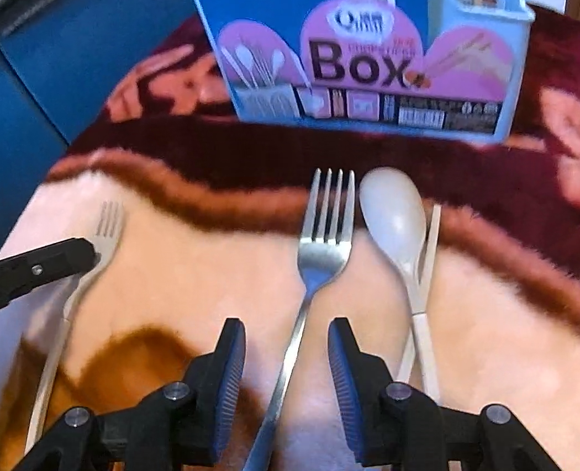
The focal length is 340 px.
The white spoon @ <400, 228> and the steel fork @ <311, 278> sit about 0.044 m from each other.
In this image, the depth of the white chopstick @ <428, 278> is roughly 0.134 m.
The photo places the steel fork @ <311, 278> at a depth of 0.146 m.
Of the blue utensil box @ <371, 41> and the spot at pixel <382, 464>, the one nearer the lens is the spot at pixel <382, 464>.
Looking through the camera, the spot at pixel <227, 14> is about 0.154 m away.
